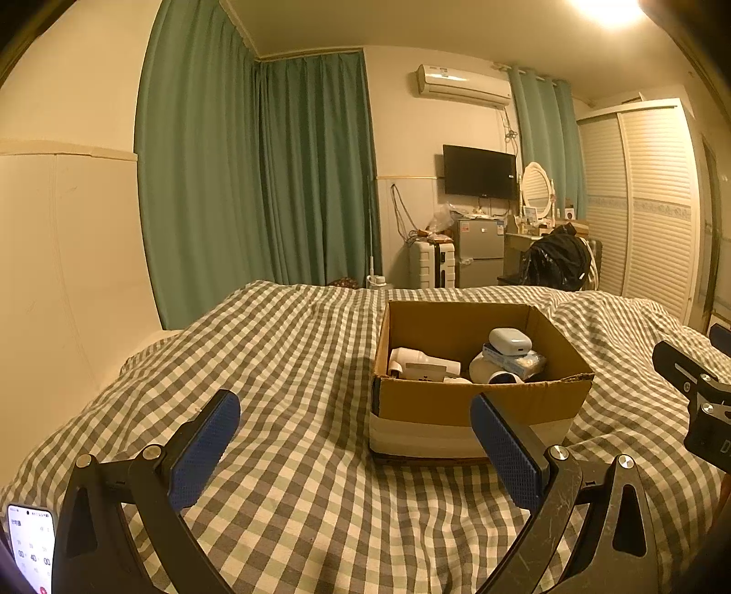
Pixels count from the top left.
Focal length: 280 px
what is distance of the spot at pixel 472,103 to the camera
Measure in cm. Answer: About 186.2 cm
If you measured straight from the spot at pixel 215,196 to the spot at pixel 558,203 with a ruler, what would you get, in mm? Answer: About 2842 mm
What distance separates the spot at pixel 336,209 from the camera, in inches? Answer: About 90.4 in
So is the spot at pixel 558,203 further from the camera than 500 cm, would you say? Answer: No
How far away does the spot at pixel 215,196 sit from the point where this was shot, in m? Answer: About 1.224 m
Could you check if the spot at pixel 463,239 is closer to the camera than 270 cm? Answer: Yes
